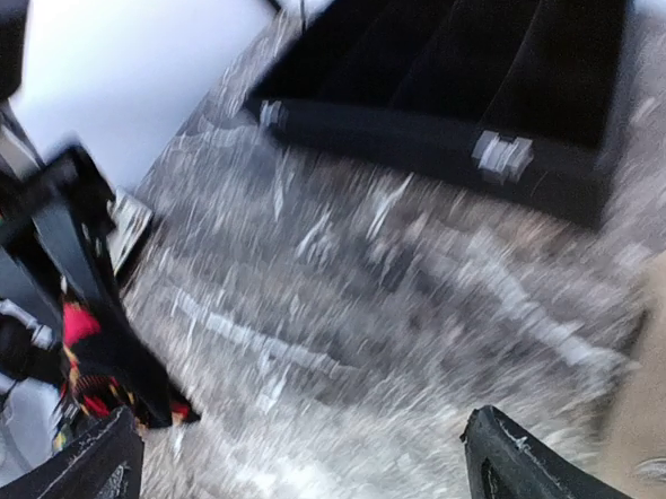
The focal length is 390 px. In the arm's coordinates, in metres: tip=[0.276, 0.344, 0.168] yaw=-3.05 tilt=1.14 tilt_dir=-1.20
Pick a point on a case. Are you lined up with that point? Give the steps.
Case: at (483, 80)
Spot straight below the gripper: (437, 451)
Error right in the image ≈ 0.103 m
Error up in the image ≈ 0.251 m
Image right, in the arm's axes = (cos(yaw), sin(yaw)) = (cos(-3.05), sin(-3.05)) = (-0.996, -0.091)
Image up, in the arm's axes = (-sin(yaw), cos(yaw)) = (0.091, -0.996)
Move = error right * image right + error up * image up = 0.103 * (-0.996, -0.091) + 0.251 * (0.091, -0.996) = (-0.080, -0.259) m
Target = tip + move = (0.276, 0.344) + (-0.080, -0.259) = (0.196, 0.085) m
Distance to move = sqrt((-0.080)^2 + (-0.259)^2) = 0.271 m
Lined up (within 0.02 m)? 0.271 >= 0.02, so no
